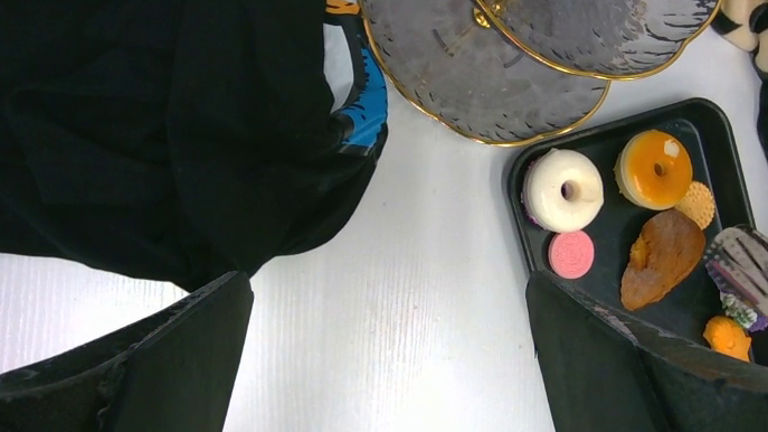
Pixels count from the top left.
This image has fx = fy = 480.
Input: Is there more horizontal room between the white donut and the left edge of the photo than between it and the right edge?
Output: Yes.
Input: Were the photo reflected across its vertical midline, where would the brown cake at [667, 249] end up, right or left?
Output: Left.
